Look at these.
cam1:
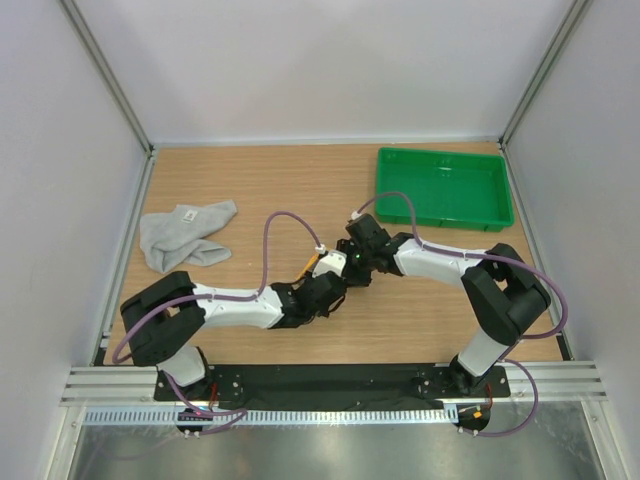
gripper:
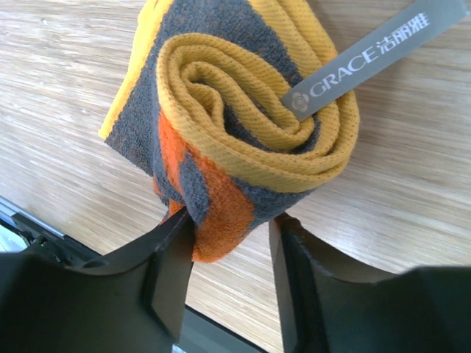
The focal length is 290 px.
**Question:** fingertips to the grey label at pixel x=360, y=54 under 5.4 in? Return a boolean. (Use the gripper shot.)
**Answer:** True

